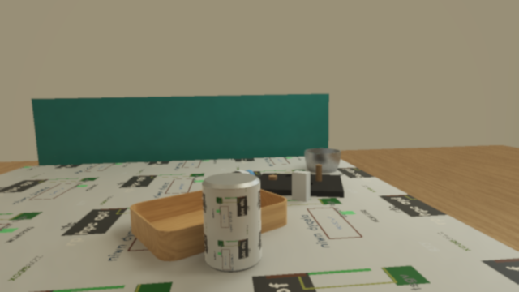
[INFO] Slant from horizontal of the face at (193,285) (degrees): 0
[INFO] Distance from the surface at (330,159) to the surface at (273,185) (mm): 233
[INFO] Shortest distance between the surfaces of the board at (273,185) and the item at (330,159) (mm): 66
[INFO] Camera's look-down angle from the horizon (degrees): 8
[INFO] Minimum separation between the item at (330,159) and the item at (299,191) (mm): 233
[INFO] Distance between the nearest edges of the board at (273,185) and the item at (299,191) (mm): 8
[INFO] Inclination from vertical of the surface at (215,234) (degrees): 0
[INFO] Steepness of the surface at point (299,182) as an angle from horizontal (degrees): 90
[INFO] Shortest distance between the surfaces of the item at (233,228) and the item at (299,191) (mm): 237
